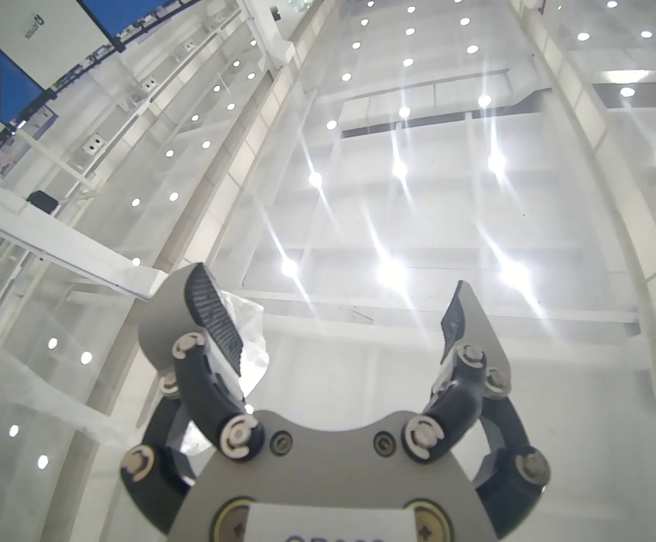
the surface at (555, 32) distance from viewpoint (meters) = 6.01
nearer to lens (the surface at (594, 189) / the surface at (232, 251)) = surface at (594, 189)
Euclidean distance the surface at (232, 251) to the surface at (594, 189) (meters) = 10.40
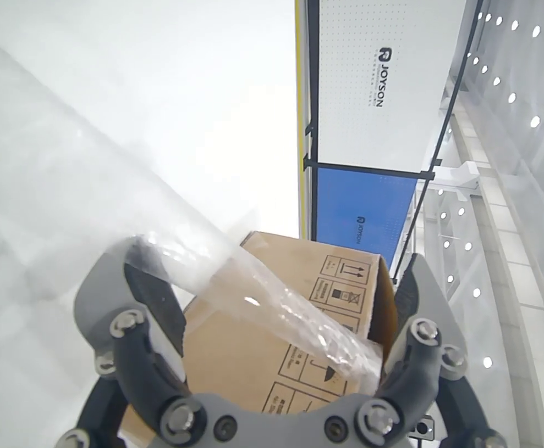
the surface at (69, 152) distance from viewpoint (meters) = 0.14
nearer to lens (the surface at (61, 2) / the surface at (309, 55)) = surface at (61, 2)
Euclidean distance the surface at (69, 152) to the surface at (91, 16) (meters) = 0.07
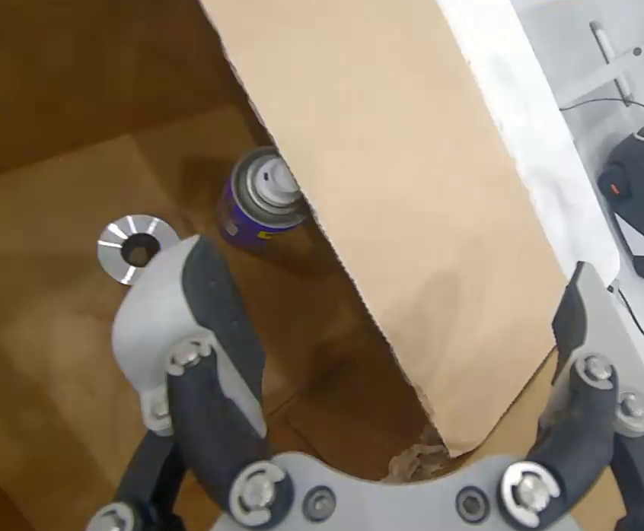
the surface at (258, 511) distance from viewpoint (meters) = 0.06
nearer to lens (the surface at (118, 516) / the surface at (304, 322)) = surface at (118, 516)
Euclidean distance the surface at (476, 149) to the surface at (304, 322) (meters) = 0.18
